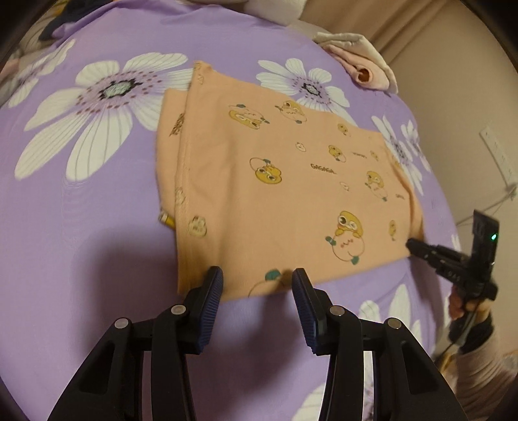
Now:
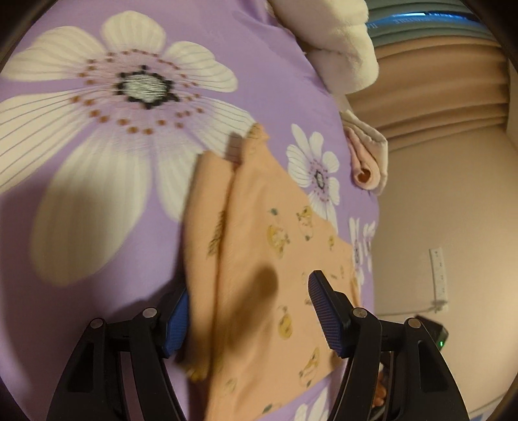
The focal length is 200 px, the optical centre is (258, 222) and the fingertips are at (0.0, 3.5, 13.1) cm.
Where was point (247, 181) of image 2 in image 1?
[200, 94]
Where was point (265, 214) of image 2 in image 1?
[227, 108]
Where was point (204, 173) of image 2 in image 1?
[166, 102]
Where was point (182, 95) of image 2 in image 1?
[144, 80]
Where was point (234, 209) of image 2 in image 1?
[188, 109]
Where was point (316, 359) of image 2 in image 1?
[353, 226]
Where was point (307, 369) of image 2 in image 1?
[340, 236]
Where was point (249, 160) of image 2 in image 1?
[199, 85]
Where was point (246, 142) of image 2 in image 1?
[193, 75]
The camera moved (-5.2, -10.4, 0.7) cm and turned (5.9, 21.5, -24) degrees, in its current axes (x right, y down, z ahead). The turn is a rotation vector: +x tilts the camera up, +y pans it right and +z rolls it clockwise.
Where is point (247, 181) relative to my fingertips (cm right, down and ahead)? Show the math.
Match in image 1: (200, 94)
Lens distortion: too large to triangulate
Depth ≈ 14.4 cm
Right of the camera = (x - centre x) · depth / focal length = (247 - 258) · 14.4 / 200 = -0.8 cm
Down from the camera = (y - centre y) · depth / focal length = (181 - 222) · 14.4 / 200 = -3.0 cm
Offset = (right, down, depth) - fingertips = (-0.8, -3.0, 14.4) - (0.0, 3.5, 13.1) = (-0.8, -6.5, 1.3) cm
Between the fingers? no
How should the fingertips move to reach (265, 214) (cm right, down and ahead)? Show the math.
Match in image 1: (227, 108)
Lens distortion: too large to triangulate
Depth ≈ 15.8 cm
Right of the camera = (x - centre x) · depth / focal length = (265 - 258) · 15.8 / 200 = 0.6 cm
Down from the camera = (y - centre y) · depth / focal length = (214 - 222) · 15.8 / 200 = -0.6 cm
Offset = (right, down, depth) - fingertips = (0.6, -0.6, 15.8) - (0.0, 3.5, 13.1) = (0.6, -4.1, 2.7) cm
Between the fingers? no
